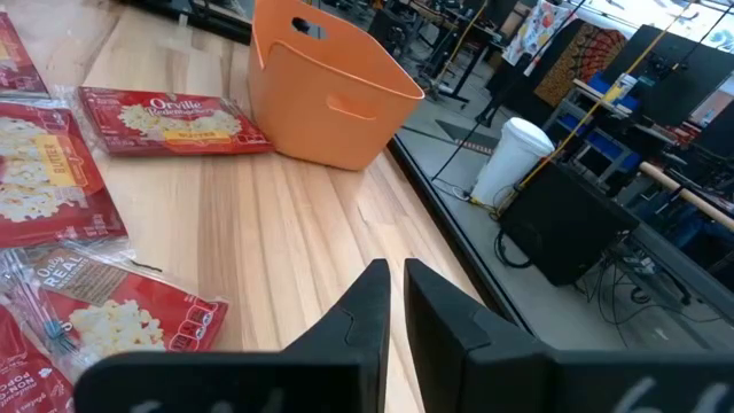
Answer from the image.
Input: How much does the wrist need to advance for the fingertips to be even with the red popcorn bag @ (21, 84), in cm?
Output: 23.4 cm.
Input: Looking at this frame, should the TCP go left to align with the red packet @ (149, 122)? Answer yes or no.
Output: Yes.
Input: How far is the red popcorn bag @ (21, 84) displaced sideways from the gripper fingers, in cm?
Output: Left 30.3 cm.
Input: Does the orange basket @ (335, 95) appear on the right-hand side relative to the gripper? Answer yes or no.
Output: No.
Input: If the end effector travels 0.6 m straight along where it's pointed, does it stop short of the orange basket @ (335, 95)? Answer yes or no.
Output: No.
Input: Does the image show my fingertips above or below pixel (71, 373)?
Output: Above.
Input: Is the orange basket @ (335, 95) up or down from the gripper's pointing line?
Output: Up.
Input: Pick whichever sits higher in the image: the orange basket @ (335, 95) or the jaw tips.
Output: The orange basket @ (335, 95).
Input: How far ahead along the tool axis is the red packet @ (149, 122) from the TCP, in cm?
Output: 25.5 cm.
